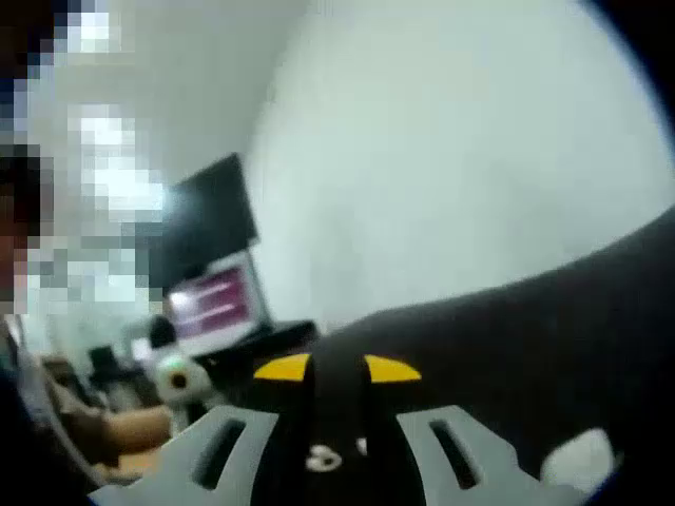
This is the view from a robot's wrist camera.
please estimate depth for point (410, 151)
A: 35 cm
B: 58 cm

B

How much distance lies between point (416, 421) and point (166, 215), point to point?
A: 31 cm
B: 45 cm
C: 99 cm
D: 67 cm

C

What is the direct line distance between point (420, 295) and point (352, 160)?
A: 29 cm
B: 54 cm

B

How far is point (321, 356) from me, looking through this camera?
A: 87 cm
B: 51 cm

B

